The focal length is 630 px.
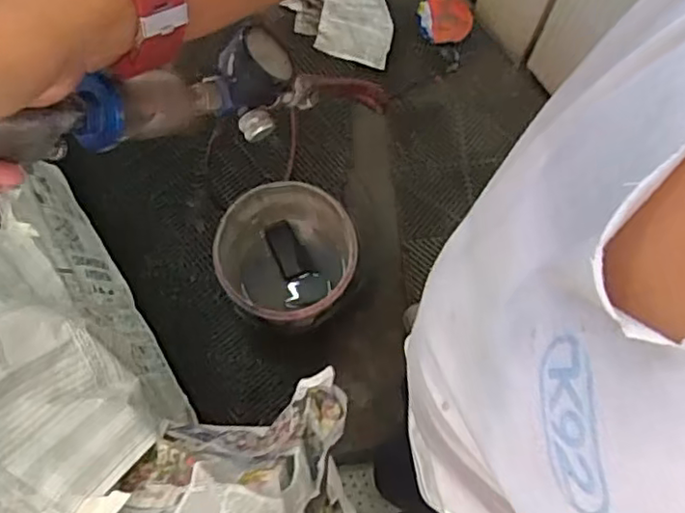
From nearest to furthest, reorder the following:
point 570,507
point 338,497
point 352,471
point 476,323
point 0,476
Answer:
point 570,507
point 476,323
point 0,476
point 338,497
point 352,471

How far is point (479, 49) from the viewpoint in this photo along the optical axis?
5.929ft

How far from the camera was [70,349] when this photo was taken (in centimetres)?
64.9

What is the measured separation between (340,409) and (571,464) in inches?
15.63

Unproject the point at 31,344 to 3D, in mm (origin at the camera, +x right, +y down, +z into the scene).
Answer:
(-300, 85, 606)

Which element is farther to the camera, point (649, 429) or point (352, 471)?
point (352, 471)

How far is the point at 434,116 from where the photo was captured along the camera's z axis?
1.724 m

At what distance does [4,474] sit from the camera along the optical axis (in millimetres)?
530

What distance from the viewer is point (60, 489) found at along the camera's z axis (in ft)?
1.771

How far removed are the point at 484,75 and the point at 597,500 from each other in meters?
1.658

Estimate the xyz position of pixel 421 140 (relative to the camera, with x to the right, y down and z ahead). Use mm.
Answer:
(211, -313, 1692)

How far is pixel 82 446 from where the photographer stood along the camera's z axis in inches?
22.89

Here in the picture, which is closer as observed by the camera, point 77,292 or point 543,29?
point 77,292

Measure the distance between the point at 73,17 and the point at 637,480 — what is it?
0.922 feet

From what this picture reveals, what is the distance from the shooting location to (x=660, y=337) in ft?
0.786

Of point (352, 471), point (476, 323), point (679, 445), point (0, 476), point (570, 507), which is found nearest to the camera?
point (679, 445)

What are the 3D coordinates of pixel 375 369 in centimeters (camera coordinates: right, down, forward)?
(8.0, 27.2, 151.0)

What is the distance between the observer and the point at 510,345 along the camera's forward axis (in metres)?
0.355

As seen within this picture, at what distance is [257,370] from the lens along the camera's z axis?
4.892 feet

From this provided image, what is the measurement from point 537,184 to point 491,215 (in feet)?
0.271

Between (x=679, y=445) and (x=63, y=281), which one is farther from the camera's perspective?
(x=63, y=281)

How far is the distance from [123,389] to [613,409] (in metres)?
0.543

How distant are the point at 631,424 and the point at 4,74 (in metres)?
0.270
